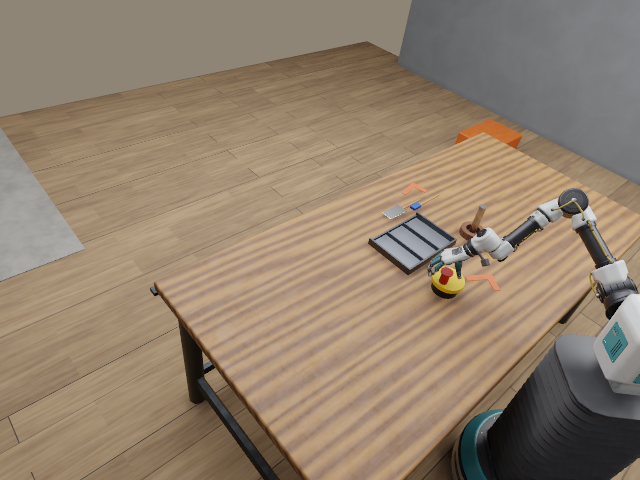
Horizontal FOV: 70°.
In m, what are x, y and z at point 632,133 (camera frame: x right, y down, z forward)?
(2.929, -0.998, 4.319)

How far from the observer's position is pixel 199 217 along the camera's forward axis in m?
3.356

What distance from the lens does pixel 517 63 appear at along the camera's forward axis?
486.8 cm

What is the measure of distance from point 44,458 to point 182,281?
3.594ft

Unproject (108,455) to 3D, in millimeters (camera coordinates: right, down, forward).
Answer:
(-957, 975, 2085)

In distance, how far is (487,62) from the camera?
510.9cm

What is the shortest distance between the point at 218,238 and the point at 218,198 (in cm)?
45.7

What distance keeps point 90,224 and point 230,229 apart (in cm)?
94.8

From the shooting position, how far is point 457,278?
1.881 meters

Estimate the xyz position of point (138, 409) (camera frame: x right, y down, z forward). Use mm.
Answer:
(-889, 830, 2257)

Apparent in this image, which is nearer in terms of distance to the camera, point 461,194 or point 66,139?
point 461,194

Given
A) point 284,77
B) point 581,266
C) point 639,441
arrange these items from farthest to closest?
point 284,77 > point 581,266 > point 639,441

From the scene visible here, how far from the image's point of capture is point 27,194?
10.865ft

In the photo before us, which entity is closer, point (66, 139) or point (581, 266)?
point (581, 266)

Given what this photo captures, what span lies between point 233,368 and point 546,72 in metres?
4.603

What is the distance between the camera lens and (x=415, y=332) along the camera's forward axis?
1.731m

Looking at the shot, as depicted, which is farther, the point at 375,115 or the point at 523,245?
the point at 375,115

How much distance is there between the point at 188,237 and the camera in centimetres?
318.9

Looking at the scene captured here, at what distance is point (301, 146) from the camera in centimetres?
425.0

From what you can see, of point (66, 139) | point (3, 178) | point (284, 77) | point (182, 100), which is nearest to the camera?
point (3, 178)

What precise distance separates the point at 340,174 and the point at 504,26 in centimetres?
256.2

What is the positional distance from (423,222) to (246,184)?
6.198ft

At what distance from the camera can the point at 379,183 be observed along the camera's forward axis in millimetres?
2437
